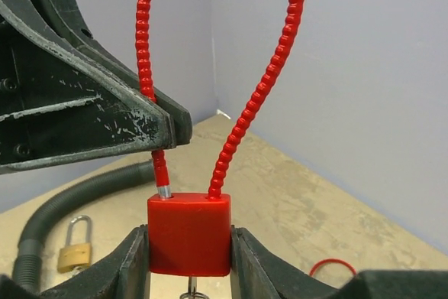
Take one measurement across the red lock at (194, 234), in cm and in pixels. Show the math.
Physical size ≈ 3.2 cm
Edge pixels: (148, 234), (230, 234)
Size in pixels = 230 − 148 = 82 px
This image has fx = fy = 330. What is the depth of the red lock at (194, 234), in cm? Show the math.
Depth = focal length × physical size / size in pixels = 330 × 3.2 / 82 = 12.9 cm
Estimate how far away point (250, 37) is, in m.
0.73
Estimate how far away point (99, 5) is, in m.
0.67
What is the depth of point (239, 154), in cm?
79.5
